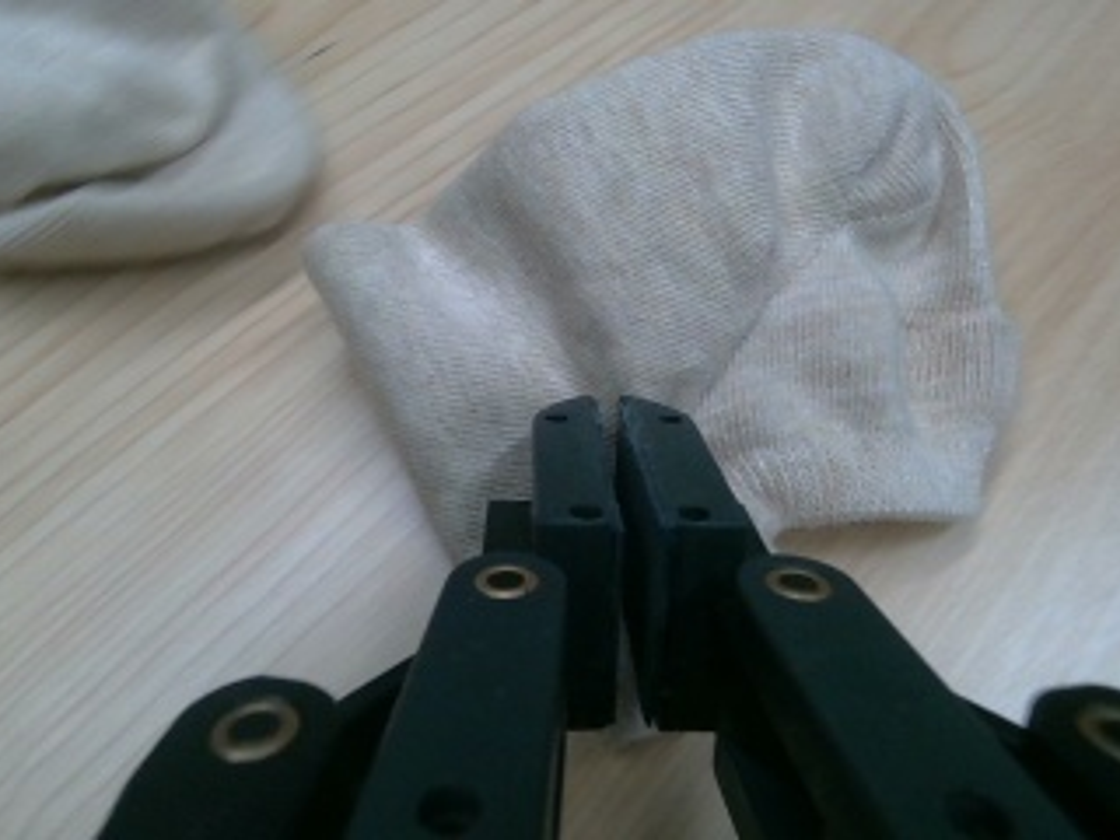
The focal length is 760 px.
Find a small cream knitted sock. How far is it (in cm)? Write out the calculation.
Position in the image: (698, 250)
Edges: (344, 332), (988, 259)
Size in pixels = √((988 − 344)² + (332 − 259)²) = 648 px
True size ≈ 9.7 cm
Depth = focal length × true size / size in pixels = 760 × 9.7 / 648 = 11.4 cm
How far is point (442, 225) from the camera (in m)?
0.11
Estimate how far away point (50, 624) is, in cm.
11.1
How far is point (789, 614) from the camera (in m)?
0.07
